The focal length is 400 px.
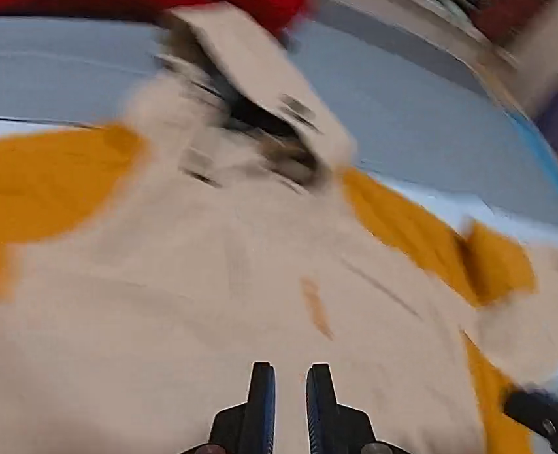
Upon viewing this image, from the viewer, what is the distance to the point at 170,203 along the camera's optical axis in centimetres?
34.3

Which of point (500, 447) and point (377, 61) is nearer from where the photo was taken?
point (500, 447)

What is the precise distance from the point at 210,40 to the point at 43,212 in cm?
29.0

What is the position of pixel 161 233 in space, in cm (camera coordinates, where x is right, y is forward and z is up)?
(-9.8, 32.6, -0.5)

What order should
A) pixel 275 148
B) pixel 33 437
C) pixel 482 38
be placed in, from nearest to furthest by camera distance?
pixel 33 437 → pixel 275 148 → pixel 482 38

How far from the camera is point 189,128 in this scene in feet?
1.194

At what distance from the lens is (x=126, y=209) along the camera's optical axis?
317 mm

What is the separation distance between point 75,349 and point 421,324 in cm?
32.8

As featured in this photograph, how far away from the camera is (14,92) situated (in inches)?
15.01

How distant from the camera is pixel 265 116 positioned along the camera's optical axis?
44.2 centimetres

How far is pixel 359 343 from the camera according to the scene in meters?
0.349

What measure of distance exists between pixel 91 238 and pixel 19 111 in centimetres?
21.7

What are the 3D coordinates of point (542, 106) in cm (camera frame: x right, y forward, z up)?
(88.9, 111.9, 43.7)

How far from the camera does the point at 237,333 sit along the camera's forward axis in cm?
30.4

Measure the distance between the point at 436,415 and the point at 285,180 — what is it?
287 millimetres

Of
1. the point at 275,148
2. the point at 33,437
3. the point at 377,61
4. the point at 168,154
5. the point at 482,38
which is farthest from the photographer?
the point at 482,38

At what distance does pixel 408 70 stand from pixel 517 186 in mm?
380

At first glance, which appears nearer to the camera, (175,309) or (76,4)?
(175,309)

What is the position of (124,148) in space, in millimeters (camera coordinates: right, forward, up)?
(-146, 358, 77)

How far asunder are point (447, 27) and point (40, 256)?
1323 mm

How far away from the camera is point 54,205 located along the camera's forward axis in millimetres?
302

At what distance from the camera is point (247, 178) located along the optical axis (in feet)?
1.363
